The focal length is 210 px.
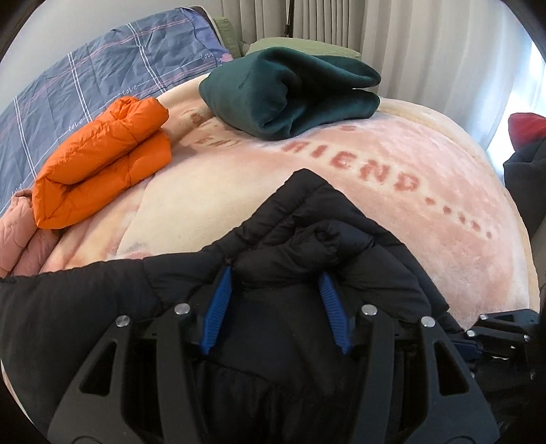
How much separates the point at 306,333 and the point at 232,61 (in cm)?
34.7

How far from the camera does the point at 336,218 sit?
0.115m

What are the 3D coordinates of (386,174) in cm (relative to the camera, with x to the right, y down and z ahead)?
(10.8, -4.1, 17.6)

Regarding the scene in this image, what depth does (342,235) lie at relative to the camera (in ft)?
0.347

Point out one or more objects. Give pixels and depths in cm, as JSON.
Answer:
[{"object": "black padded jacket", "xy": [307, 239], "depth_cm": 11.1}, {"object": "pink blanket", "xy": [427, 212], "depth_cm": 14.7}]

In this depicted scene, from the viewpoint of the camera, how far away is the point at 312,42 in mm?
601

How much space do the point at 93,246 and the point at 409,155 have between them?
34.8 cm

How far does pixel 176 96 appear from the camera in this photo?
0.401 m

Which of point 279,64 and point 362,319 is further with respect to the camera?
point 279,64

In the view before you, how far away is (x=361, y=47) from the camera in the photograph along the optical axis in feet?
2.052

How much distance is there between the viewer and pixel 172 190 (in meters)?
0.189

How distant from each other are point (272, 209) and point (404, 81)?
946mm

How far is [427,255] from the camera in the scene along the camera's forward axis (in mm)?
129

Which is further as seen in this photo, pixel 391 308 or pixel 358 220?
pixel 358 220

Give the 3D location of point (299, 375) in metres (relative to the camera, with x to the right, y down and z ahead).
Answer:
(0.014, 0.081, 0.085)

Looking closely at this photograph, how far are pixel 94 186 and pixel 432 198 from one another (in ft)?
1.143

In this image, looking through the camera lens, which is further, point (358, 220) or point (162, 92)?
point (162, 92)

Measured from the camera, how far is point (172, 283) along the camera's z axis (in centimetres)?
9.9
